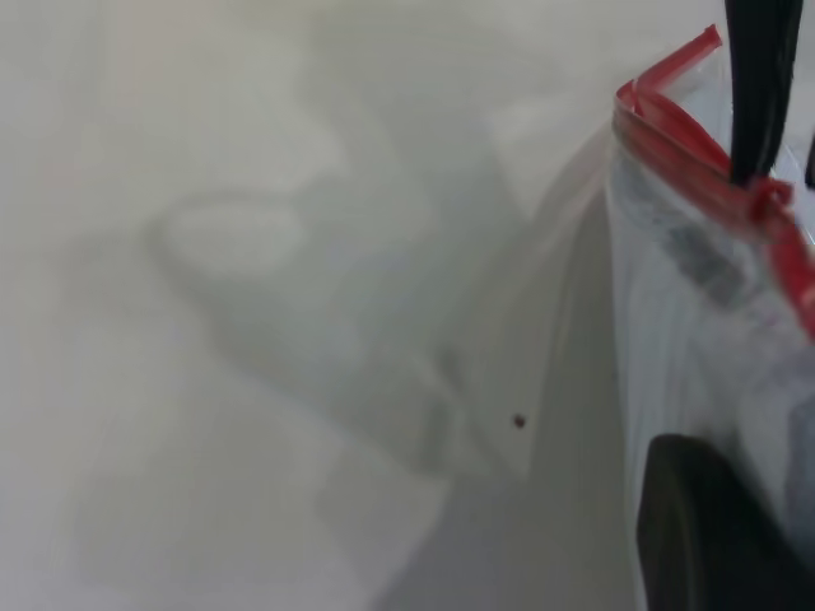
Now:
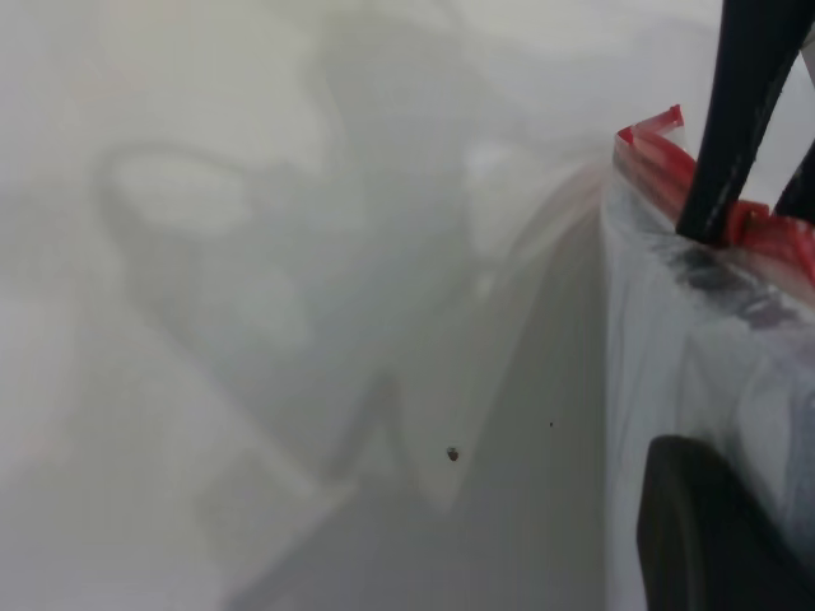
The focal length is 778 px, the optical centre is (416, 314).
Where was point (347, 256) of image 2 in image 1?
[377, 247]
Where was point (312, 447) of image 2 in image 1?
[379, 442]
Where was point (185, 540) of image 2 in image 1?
[275, 556]
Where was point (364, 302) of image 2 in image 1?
[404, 289]
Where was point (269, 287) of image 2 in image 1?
[307, 295]
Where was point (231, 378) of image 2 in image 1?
[288, 393]
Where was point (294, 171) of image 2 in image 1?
[310, 174]
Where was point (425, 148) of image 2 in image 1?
[436, 118]
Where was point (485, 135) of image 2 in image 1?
[496, 89]
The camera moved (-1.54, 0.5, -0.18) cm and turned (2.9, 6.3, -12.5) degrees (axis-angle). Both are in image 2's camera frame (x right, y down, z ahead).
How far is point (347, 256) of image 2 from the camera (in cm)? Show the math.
Match in image 1: (377, 247)
Lens distortion: small
With the camera's turn undone = (377, 247) rotated by (-2.9, -6.3, 12.5) degrees = (303, 270)
Parallax in x = 303 - 347 = -44 px
Pixels from centre = 303 - 416 = -113 px
Depth = (focal length * move right - pixels from centre * move ahead) / parallax = (778 * (-1.54) - (-113) * (-0.18)) / (-44) = (-1198.12 - 20.34) / (-44) = -1218.46 / (-44) = 27.7 cm
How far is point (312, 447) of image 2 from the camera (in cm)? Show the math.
Match in image 1: (379, 442)
Lens distortion: small
With the camera's turn undone = (379, 442) rotated by (-2.9, -6.3, 12.5) degrees = (260, 464)
Parallax in x = 260 - 312 = -52 px
Pixels from centre = 260 - 416 = -156 px
Depth = (focal length * move right - pixels from centre * move ahead) / parallax = (778 * (-1.54) - (-156) * (-0.18)) / (-52) = (-1198.12 - 28.08) / (-52) = -1226.2 / (-52) = 23.6 cm
